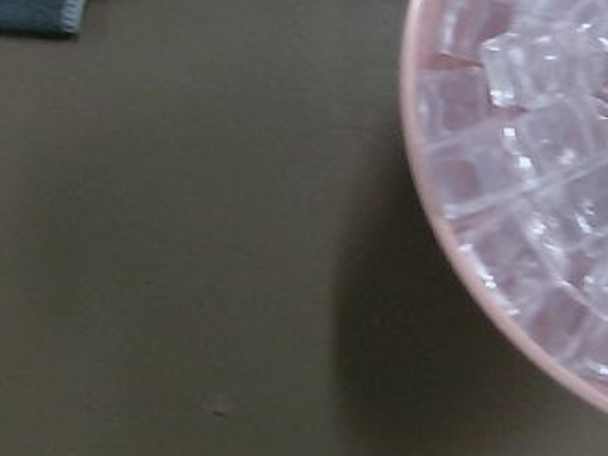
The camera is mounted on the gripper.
How far does pixel (x=590, y=430) lie from the point of view of this shot? -> 12.0in
If you measured from the camera, would pixel (x=588, y=196) or pixel (x=84, y=192) be closer? -> pixel (x=588, y=196)
Let me know the depth of pixel (x=160, y=164). -> 12.7in
